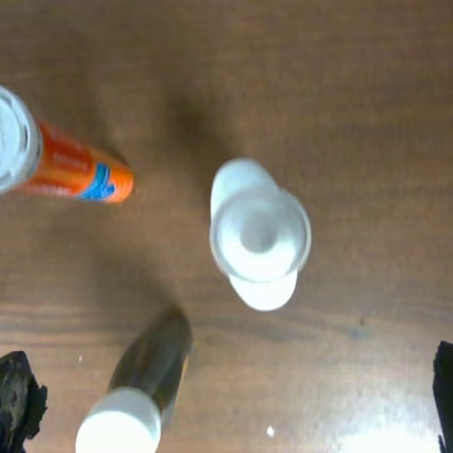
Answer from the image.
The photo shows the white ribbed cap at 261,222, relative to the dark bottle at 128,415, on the right.
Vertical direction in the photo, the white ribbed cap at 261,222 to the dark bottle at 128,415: down.
